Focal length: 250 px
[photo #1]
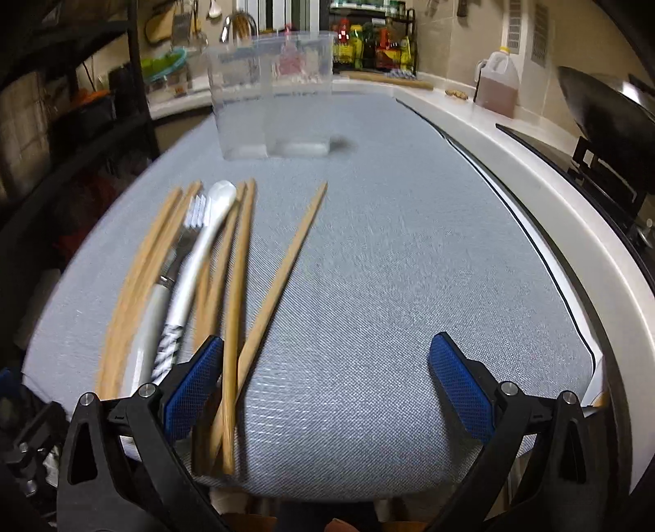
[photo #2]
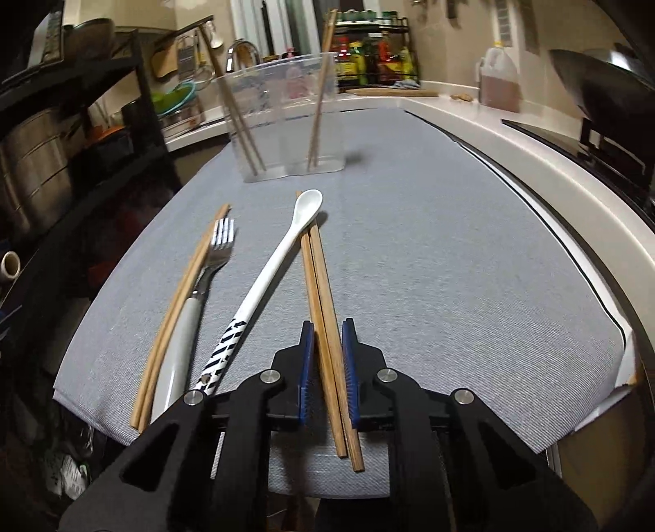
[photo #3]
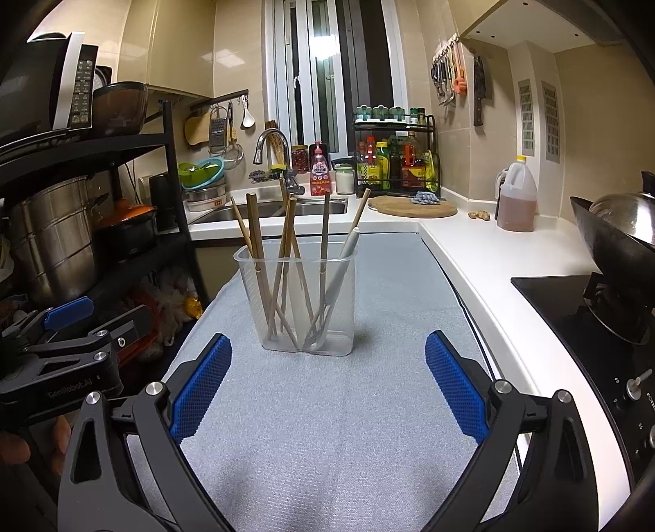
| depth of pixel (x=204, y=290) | 93 centimetres. |
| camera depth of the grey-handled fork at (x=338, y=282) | 30 centimetres. |
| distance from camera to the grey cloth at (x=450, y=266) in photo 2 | 16 centimetres. |
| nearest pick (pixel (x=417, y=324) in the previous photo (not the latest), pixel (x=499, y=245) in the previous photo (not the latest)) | Pixel (x=417, y=324) in the previous photo (not the latest). |
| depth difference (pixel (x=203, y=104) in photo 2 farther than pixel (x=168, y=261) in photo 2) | 84 centimetres. |
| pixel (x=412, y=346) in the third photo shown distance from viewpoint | 35 centimetres. |
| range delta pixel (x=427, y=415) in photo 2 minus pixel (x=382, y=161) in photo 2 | -25 centimetres. |
